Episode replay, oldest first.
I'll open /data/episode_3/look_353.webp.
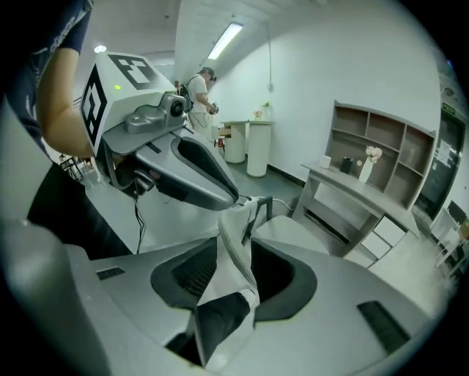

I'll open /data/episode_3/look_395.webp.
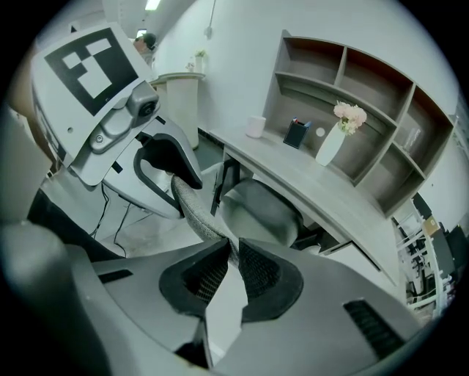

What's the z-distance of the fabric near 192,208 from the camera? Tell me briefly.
Somewhere near 115 millimeters.
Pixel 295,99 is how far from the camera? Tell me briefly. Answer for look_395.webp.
Around 484 millimeters.
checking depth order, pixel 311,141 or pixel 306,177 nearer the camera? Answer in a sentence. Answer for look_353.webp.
Pixel 311,141 is closest.
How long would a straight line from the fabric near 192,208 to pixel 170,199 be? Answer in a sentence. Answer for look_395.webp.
My estimate is 26 millimeters.
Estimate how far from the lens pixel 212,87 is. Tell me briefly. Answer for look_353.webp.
Roughly 2943 millimeters.
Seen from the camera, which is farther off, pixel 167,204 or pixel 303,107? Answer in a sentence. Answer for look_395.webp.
It's pixel 303,107.
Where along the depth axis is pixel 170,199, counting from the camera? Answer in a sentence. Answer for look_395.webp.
It's about 111 millimeters away.
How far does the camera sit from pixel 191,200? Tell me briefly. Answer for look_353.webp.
Looks like 88 millimeters.
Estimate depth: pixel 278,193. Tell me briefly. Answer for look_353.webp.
1193 millimeters from the camera.
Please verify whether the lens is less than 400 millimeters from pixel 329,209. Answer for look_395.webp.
yes
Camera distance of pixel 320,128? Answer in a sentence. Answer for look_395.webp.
It's about 473 millimeters away.
